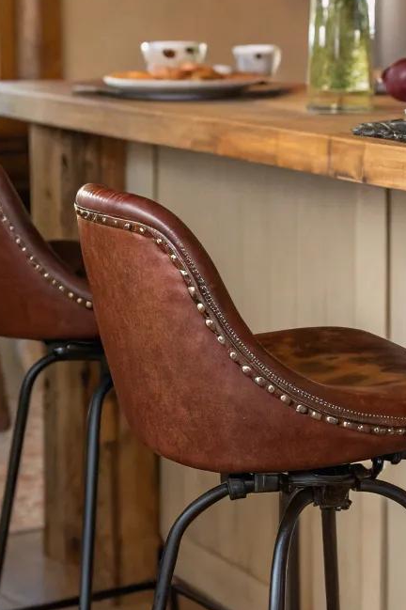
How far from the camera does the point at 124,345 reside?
1886 mm

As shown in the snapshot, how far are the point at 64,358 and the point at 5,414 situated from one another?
7.51 feet

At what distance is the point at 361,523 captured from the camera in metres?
2.76

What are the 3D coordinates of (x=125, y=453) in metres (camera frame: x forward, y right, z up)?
(3.43, -0.16, -0.30)

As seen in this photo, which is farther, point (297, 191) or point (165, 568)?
point (297, 191)

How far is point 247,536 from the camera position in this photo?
3.17m

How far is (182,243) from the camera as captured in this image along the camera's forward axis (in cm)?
175

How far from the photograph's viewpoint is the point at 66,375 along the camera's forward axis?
349 cm

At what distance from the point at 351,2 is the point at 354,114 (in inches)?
10.1

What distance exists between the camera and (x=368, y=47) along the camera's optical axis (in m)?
2.85

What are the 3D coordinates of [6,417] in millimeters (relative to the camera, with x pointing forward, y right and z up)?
(4838, -565, -324)

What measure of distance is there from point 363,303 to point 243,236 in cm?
46

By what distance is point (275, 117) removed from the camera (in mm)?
2542

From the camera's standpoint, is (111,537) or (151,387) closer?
(151,387)

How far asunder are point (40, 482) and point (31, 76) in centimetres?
237

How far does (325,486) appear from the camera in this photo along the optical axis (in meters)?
1.84

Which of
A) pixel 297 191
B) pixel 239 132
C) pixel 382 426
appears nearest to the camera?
pixel 382 426

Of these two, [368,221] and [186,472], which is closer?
[368,221]

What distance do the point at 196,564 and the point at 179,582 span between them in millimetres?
563

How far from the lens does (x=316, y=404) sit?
5.74ft

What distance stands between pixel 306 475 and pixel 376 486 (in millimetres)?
79

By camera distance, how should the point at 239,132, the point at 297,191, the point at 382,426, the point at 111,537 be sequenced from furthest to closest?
the point at 111,537, the point at 297,191, the point at 239,132, the point at 382,426

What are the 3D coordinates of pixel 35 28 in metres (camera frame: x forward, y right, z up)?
(6.23, -0.62, 1.03)
